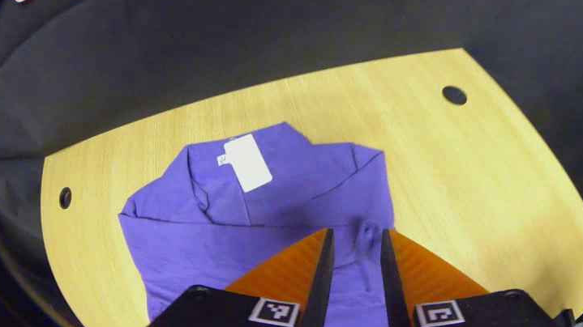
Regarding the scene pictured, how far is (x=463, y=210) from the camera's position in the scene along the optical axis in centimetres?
32.5

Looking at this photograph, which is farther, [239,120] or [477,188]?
[239,120]

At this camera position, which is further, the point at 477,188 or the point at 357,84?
the point at 357,84

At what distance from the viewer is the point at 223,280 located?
0.322 metres

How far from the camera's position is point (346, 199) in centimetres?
35.3

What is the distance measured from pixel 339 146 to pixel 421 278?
31.6 cm

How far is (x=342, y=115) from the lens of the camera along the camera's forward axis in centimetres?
43.1

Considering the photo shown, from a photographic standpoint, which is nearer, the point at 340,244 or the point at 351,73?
the point at 340,244

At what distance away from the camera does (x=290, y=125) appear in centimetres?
42.1

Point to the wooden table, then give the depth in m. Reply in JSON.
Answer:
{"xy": [484, 162], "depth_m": 0.350}

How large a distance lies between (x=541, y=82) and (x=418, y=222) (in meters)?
0.520

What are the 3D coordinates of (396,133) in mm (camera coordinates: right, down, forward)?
(172, -54, 400)

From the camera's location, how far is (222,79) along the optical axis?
0.450 meters

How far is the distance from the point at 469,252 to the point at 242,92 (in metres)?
0.508

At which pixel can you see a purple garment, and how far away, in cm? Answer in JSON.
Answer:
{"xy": [225, 226], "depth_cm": 35.9}

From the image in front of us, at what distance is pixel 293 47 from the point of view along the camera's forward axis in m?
0.399

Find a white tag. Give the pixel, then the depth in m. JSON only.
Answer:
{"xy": [247, 163], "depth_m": 0.402}

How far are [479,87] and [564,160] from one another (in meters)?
0.709

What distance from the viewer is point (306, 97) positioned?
1.507ft

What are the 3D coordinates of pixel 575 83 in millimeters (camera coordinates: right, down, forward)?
(682, -203, 312)
